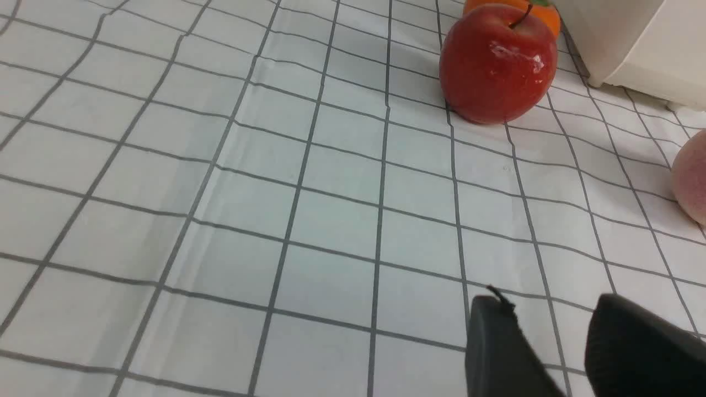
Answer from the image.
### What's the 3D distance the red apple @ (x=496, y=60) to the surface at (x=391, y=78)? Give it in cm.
Close to 8.5 centimeters.

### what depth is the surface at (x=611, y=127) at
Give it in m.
Somewhere near 0.427 meters.

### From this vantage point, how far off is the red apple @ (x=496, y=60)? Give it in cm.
It's roughly 31.1 centimeters from the lens.

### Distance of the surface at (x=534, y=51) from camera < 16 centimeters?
nope

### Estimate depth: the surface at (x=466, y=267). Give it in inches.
10.2 inches.

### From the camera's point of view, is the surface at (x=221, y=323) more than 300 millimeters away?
nope

